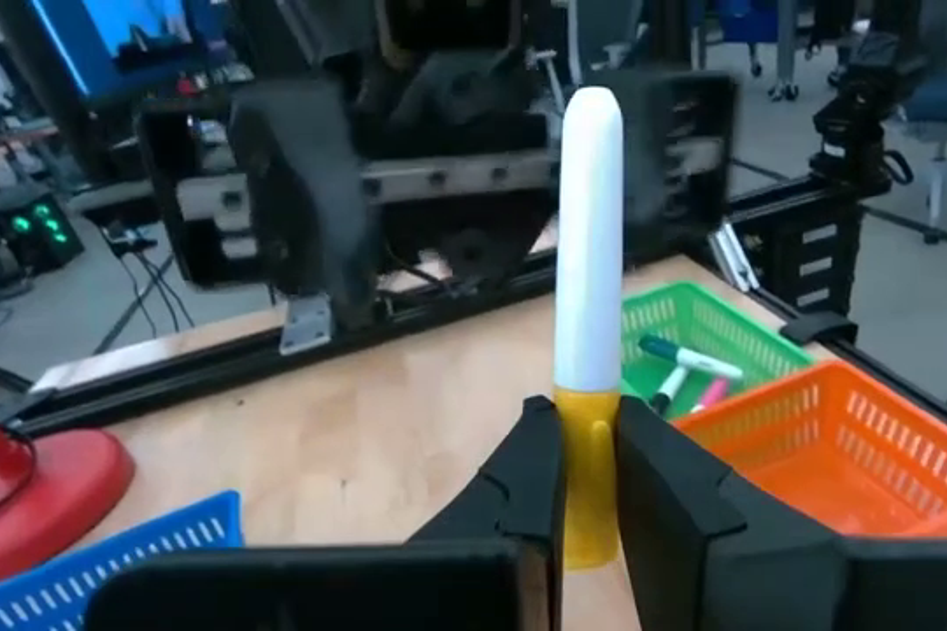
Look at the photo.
The direct distance between the orange tray at (x=828, y=440) and the marker at (x=590, y=204) works out to 0.33 m.
The physical length of the marker at (x=590, y=204) comes to roughly 0.08 m.
Measured across, the marker at (x=590, y=204) comes to 0.01 m.
Given the marker at (x=590, y=204) and the orange tray at (x=828, y=440), the farther one from the lens is the orange tray.
